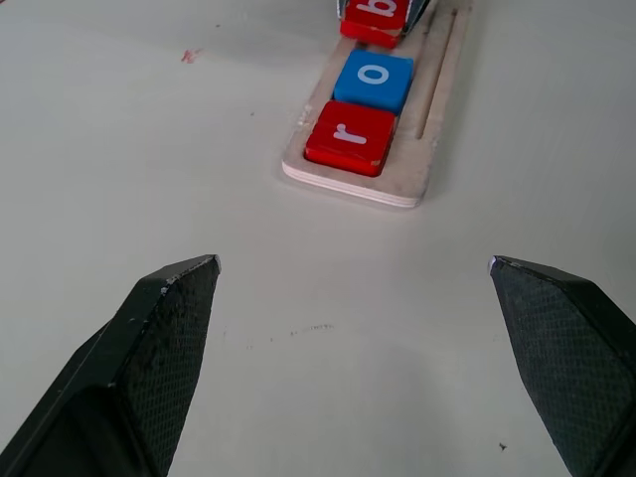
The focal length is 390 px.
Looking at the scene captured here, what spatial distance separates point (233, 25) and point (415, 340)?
7.44 inches

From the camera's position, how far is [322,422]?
0.115 meters

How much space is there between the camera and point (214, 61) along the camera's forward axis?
0.196 metres

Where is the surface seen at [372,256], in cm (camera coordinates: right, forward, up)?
(1.9, 14.2, -0.6)

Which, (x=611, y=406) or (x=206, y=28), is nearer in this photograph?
(x=611, y=406)

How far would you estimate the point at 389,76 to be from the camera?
0.175 m

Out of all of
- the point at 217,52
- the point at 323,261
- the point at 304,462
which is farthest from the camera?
the point at 217,52

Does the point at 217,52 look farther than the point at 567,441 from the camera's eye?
Yes

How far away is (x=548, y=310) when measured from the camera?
7.6 centimetres

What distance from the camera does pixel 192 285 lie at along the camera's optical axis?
0.082m

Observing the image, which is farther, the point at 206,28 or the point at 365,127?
the point at 206,28

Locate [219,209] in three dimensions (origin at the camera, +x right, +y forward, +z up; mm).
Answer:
(-38, 151, 12)

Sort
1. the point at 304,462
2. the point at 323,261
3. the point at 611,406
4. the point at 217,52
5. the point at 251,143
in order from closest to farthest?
the point at 611,406 < the point at 304,462 < the point at 323,261 < the point at 251,143 < the point at 217,52

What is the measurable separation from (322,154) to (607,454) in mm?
123

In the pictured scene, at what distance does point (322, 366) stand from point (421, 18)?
0.606 ft

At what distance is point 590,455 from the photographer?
65 millimetres

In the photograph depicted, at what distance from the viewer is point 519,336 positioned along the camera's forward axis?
0.088 metres

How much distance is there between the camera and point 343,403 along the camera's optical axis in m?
0.118

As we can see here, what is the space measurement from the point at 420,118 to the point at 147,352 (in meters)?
0.145

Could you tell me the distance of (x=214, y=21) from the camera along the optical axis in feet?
0.700

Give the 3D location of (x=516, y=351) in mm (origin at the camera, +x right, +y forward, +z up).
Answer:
(45, 89, -26)

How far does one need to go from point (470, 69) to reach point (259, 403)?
18.0 centimetres

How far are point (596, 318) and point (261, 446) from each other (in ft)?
0.292
